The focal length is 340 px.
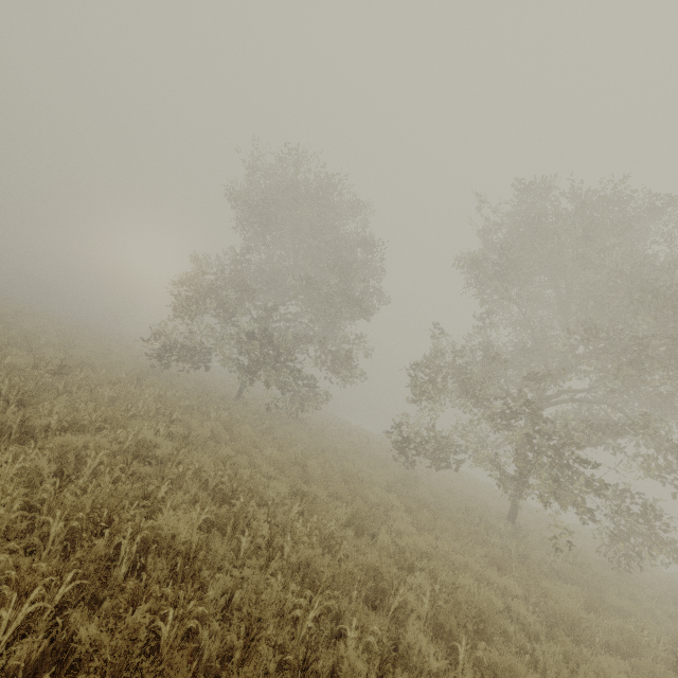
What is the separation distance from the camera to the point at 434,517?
34.2 ft

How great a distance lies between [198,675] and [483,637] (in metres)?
4.13

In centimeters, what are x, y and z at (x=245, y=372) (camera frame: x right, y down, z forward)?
(-508, 181, 1838)

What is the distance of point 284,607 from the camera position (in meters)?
3.60

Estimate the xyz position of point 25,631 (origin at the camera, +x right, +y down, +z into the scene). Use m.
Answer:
(-2.49, 2.33, 2.70)

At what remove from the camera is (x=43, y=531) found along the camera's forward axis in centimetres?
364

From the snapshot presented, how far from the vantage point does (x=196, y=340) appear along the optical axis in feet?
55.4

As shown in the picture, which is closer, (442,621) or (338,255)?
(442,621)

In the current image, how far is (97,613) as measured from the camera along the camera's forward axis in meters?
3.16

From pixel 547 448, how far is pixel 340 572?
752cm

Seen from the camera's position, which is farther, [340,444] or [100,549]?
[340,444]

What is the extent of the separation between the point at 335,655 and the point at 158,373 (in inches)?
672

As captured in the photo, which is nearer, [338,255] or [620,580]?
[620,580]

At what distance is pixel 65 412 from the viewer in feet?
22.1

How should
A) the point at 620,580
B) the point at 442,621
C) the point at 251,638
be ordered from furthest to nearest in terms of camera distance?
the point at 620,580 → the point at 442,621 → the point at 251,638

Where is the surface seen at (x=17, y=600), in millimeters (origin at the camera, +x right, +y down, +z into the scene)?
(-2467, 2004, 2602)

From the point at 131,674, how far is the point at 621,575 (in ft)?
50.8

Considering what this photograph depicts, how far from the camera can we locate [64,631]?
9.09 feet

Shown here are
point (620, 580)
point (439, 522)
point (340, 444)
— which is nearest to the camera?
point (439, 522)

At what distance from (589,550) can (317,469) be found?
13798mm

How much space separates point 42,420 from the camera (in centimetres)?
609
